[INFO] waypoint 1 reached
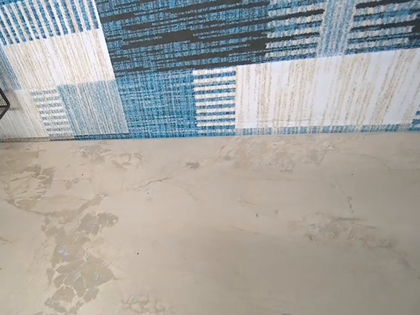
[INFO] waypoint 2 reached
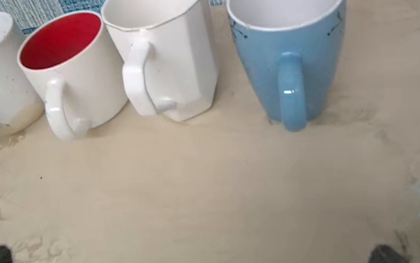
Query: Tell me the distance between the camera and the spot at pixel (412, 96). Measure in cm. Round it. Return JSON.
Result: {"estimate_cm": 30}
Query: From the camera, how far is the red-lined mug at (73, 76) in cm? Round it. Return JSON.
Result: {"estimate_cm": 30}
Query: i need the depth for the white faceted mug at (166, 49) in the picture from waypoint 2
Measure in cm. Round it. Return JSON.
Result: {"estimate_cm": 25}
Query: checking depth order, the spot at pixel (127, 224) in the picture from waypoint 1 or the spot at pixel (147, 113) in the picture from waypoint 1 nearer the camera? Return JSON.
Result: {"estimate": "spot at pixel (127, 224) in the picture from waypoint 1"}
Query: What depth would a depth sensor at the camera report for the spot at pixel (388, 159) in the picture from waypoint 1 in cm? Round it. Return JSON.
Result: {"estimate_cm": 46}
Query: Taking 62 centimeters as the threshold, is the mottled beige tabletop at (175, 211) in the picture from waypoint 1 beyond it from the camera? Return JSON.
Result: {"estimate": false}
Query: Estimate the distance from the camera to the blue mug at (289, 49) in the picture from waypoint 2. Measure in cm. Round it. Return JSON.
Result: {"estimate_cm": 23}
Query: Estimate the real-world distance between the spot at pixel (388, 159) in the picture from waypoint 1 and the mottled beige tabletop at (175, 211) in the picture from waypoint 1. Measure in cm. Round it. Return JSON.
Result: {"estimate_cm": 30}
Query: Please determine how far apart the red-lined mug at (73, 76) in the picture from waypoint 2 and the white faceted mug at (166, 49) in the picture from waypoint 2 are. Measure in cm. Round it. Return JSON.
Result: {"estimate_cm": 10}
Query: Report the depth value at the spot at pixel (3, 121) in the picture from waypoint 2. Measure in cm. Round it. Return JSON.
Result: {"estimate_cm": 35}
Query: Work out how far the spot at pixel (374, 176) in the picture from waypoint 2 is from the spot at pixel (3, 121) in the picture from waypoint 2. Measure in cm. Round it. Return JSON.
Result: {"estimate_cm": 33}
